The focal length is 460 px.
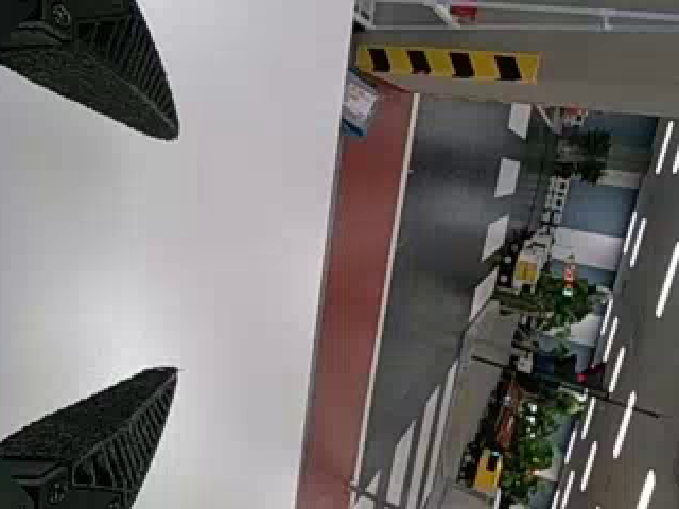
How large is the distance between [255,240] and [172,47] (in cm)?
17.3

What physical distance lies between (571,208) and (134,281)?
15021mm

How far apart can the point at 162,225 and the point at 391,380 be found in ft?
12.826

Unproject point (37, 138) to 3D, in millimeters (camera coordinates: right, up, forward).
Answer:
(-155, 59, 240)

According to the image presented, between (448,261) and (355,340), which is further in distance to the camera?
(448,261)

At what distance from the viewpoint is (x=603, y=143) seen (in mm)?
12721

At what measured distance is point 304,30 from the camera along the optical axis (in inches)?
16.00

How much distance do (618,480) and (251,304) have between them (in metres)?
8.777

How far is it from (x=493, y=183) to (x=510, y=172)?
1199mm

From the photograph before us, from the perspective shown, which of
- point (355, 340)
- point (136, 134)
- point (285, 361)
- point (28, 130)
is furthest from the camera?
point (355, 340)

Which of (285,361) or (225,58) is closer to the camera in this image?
(225,58)

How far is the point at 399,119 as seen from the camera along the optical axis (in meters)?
2.905

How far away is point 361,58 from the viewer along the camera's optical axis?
2.094 metres

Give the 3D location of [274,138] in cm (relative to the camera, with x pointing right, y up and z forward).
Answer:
(-5.6, 10.2, 40.7)

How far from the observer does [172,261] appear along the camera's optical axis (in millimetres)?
338

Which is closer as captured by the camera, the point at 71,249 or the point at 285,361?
the point at 71,249

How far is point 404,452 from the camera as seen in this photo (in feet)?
16.137

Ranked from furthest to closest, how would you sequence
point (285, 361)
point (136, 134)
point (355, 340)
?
point (355, 340) > point (285, 361) > point (136, 134)

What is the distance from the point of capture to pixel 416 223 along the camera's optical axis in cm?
365.9

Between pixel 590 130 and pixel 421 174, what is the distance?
11.828m

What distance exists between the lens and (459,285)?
563.4 cm

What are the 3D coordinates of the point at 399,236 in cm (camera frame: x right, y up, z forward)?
(45.6, 13.5, 342.5)

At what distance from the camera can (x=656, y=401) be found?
6272mm
